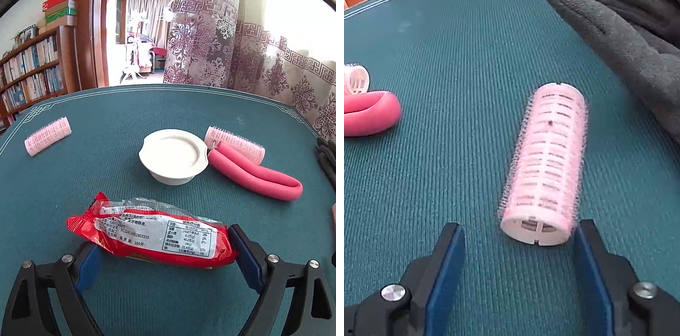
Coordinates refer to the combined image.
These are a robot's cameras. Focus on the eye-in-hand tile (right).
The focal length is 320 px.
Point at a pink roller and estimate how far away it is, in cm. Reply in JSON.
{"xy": [548, 164], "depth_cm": 12.1}
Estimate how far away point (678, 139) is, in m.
0.13
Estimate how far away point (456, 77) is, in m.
0.21
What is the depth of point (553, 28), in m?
0.23
